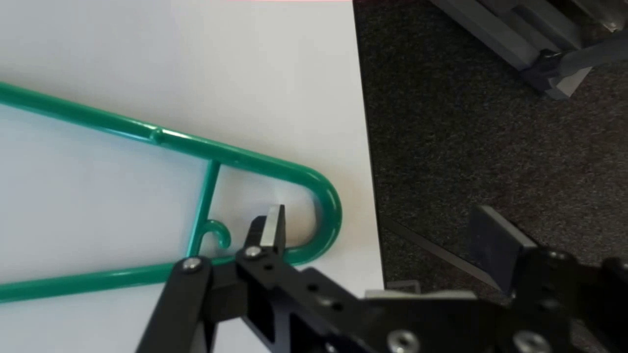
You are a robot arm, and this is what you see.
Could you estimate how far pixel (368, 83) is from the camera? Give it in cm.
Roughly 89.2 centimetres
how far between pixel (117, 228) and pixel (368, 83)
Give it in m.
Roughly 0.821 metres
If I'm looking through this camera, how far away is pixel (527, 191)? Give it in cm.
Roughly 94.0 centimetres
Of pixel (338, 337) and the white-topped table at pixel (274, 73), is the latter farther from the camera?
Yes
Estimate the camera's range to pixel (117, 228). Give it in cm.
Roughly 15.6 centimetres
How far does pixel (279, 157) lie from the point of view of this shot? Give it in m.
Roughly 0.155 metres
